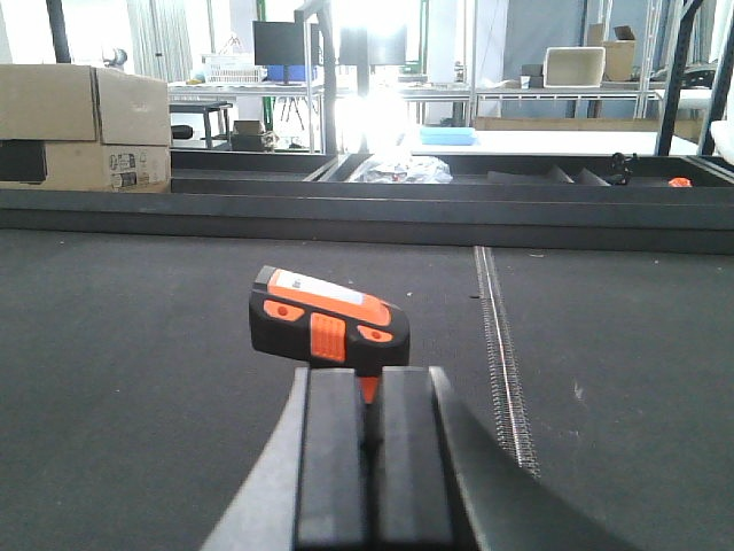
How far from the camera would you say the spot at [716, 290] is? roughly 76.3 centimeters
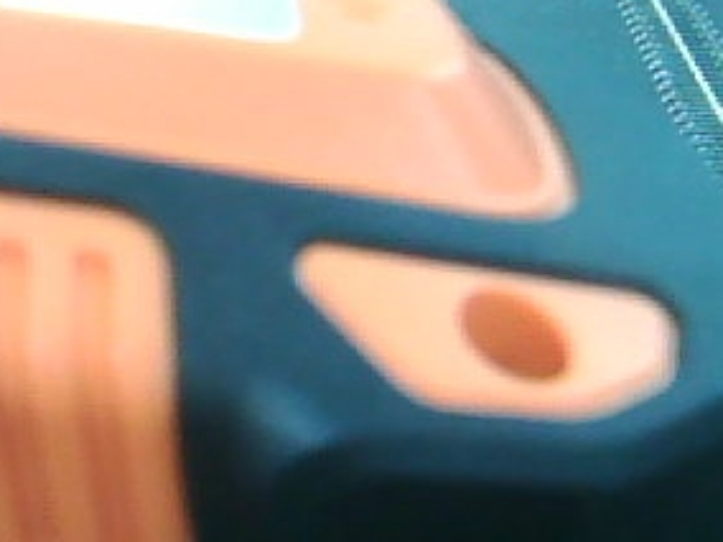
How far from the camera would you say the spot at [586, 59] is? roughly 44.0 centimeters
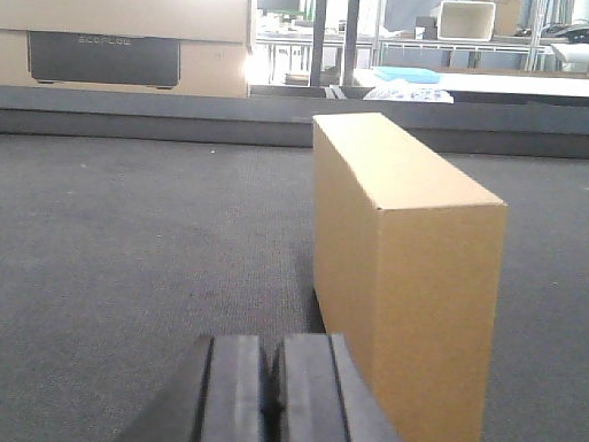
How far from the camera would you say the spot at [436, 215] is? roughly 23.8 centimeters
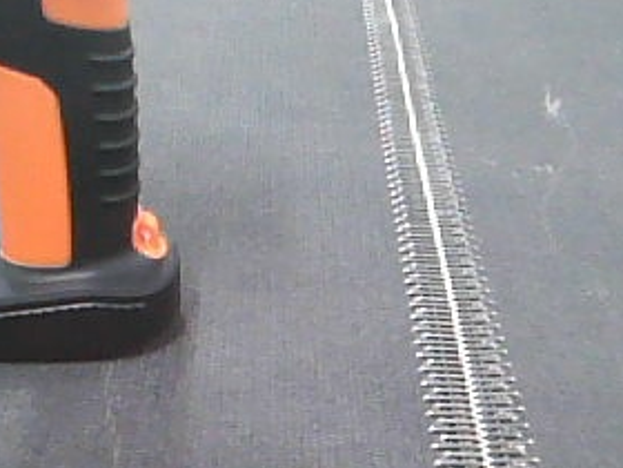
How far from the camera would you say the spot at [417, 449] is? roughly 30.6 centimeters
